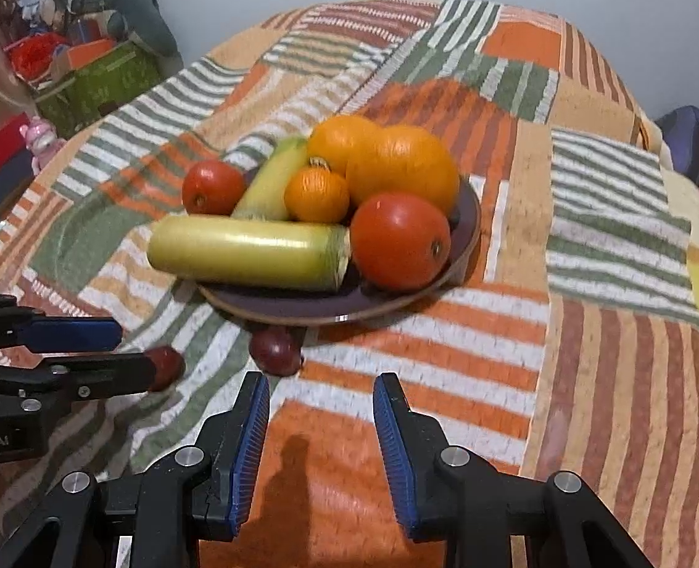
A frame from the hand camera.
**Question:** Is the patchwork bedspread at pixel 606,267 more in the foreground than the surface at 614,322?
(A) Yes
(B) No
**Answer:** (B) No

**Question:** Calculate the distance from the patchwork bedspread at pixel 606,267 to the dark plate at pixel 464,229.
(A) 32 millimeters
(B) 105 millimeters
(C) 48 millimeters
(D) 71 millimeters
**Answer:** (B) 105 millimeters

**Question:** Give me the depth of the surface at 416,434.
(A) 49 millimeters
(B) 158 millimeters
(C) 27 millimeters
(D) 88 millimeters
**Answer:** (D) 88 millimeters

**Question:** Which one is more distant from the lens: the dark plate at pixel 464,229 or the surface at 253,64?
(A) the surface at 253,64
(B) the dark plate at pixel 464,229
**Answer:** (A) the surface at 253,64

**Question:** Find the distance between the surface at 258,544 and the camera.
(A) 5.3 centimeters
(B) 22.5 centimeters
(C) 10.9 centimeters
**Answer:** (C) 10.9 centimeters

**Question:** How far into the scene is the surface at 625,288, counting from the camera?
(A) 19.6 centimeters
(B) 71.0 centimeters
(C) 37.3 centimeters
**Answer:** (A) 19.6 centimeters

